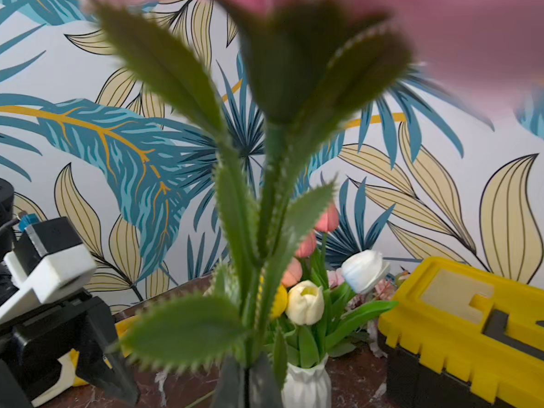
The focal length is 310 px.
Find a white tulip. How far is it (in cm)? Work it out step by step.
Location: (305, 308)
Opposite edges: (302, 324), (309, 281)
Size in pixels = √((309 − 302)² + (324 − 281)²) = 44 px
Physical size ≈ 3.9 cm
Depth = focal length × physical size / size in pixels = 310 × 3.9 / 44 = 27.5 cm
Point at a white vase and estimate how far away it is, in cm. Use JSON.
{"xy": [305, 391], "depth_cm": 35.3}
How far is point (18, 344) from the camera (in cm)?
22.8
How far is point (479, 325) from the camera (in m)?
0.380
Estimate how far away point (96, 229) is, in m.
0.730
